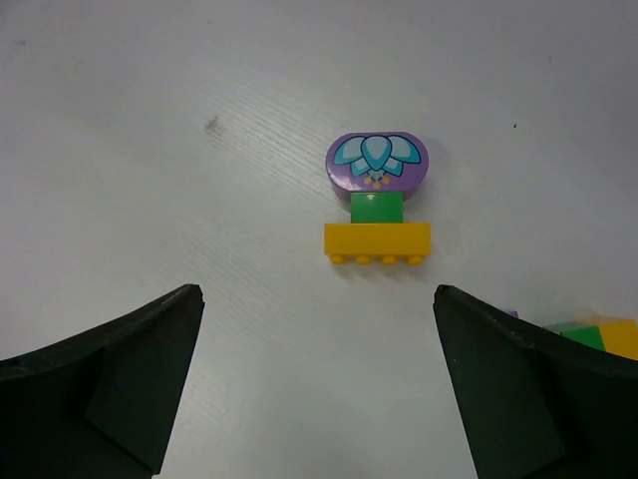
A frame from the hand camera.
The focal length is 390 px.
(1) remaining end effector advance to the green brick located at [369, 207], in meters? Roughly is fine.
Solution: 0.09 meters.
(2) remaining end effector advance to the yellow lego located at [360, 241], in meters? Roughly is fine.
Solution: 0.07 meters.
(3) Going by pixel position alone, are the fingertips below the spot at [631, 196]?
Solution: Yes.
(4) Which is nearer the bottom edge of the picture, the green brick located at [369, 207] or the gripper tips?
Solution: The gripper tips are closer to the bottom edge than the green brick located at [369, 207].
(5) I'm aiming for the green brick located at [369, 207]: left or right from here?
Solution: right
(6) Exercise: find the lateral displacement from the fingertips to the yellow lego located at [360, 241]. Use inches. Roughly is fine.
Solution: 1 inch right, roughly.
